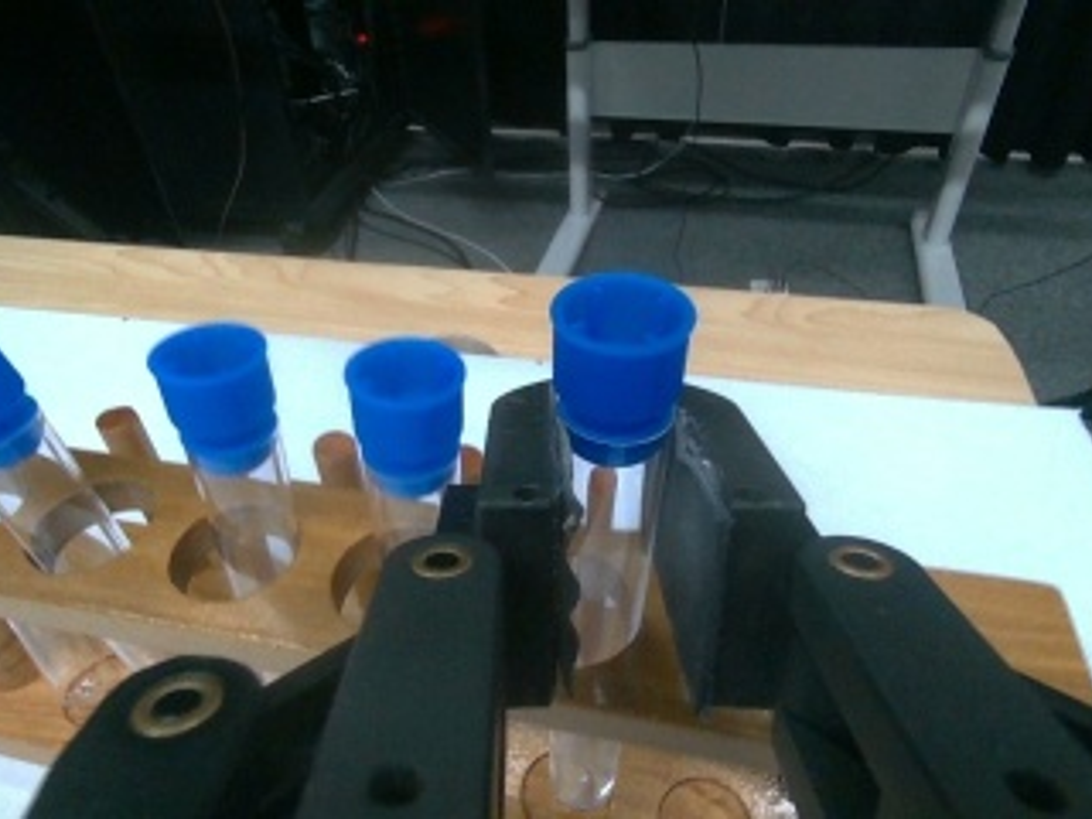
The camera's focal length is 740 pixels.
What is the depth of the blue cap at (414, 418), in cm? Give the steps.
Physical span: about 1.4 cm
Edges: (353, 418), (462, 418)
Span in the image = 462 - 353 = 109 px
Depth = focal length * physical span / span in the image = 740 * 1.4 / 109 = 9.5 cm
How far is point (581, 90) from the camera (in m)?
1.498
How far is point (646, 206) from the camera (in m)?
1.756
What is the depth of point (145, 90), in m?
1.312
